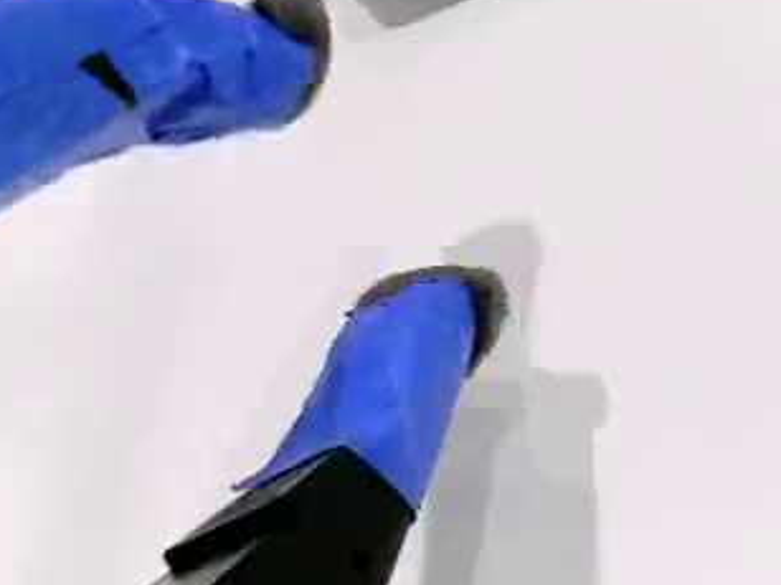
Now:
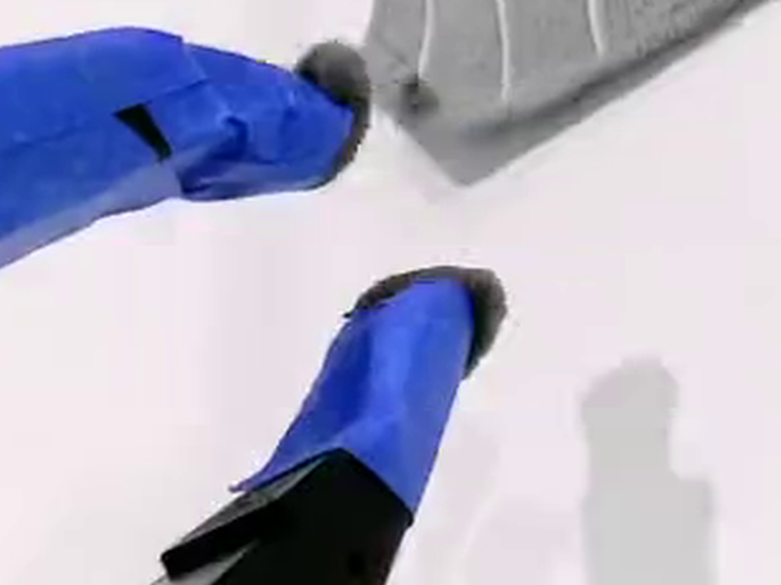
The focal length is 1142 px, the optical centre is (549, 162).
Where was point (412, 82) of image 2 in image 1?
out of view
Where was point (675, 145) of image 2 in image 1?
[625, 21]
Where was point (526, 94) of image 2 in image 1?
out of view
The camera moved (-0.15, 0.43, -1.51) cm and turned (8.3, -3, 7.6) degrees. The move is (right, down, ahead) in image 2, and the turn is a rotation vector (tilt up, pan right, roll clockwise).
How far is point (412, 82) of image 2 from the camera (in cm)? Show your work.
Same point in image 1: out of view, so can't triangulate
Depth by eye ≈ 22.4 cm
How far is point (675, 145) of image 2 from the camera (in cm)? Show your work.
Same point in image 1: (625, 21)
Lens distortion: small
With the camera's turn undone = (625, 21) rotated by (-8.3, 3, -7.6) degrees = (676, 174)
Disparity in y = 174 − 145 = 29 px
Pixels from centre = 174 − 162 = 12 px
Depth = (focal length × move down − pixels from centre × move ahead) / disparity = (1142 × 0.43 − 12 × (-1.51)) / 29 = (491.06 − (-18.12)) / 29 = 509.18 / 29 = 17.6 cm
